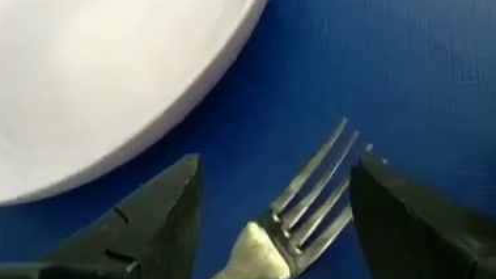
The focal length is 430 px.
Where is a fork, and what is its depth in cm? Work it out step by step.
Location: (275, 253)
Endpoints: (262, 215), (313, 262)
Span in the image = √((313 - 262)² + (262 - 215)²) = 69 px
Real span ≈ 2.4 cm
Distance from the camera = focal length × real span / span in the image = 430 × 2.4 / 69 = 15.0 cm
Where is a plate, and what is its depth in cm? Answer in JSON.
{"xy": [83, 24], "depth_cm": 25.0}
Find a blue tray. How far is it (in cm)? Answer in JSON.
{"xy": [394, 42], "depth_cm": 17.2}
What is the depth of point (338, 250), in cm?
14.4
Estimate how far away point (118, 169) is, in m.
0.194
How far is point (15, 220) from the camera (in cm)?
20.4
